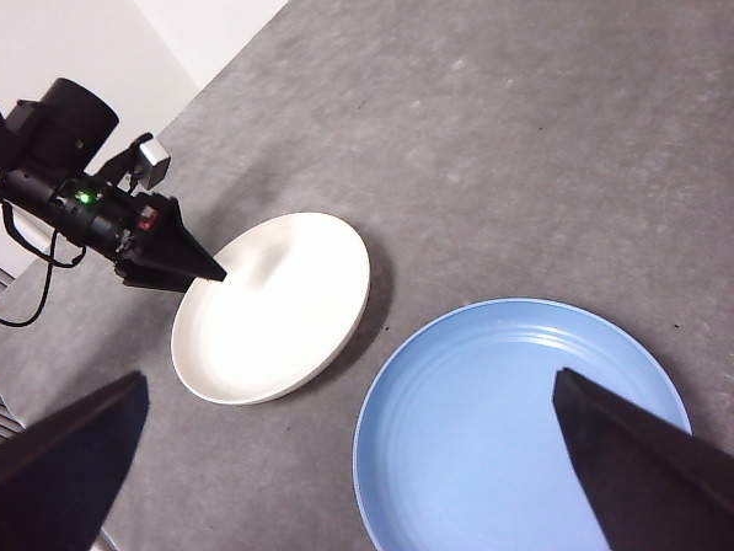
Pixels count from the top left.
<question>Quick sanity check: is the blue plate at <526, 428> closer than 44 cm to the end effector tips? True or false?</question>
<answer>true</answer>
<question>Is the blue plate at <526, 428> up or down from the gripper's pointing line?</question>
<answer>For pointing at the blue plate at <526, 428>, the required vertical shift in the gripper's frame is down.</answer>
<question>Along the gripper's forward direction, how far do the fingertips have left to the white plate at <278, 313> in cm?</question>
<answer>Around 34.5 cm forward.</answer>
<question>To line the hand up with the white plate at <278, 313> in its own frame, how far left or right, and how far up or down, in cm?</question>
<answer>It's 6.5 cm left and 15.9 cm down in the gripper's frame.</answer>
